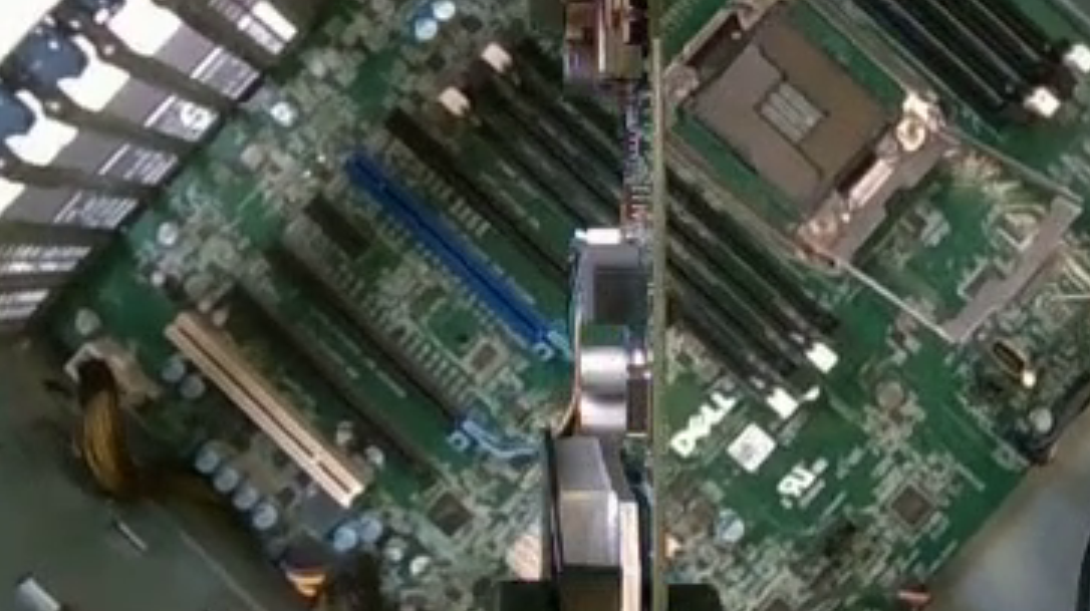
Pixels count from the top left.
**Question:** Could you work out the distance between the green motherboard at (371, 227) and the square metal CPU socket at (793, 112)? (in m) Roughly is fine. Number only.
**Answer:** 0.15

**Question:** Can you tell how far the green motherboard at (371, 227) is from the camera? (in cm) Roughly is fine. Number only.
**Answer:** 41

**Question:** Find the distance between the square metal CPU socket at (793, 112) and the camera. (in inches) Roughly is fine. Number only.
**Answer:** 16

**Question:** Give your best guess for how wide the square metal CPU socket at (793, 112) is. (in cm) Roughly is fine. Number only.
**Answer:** 6

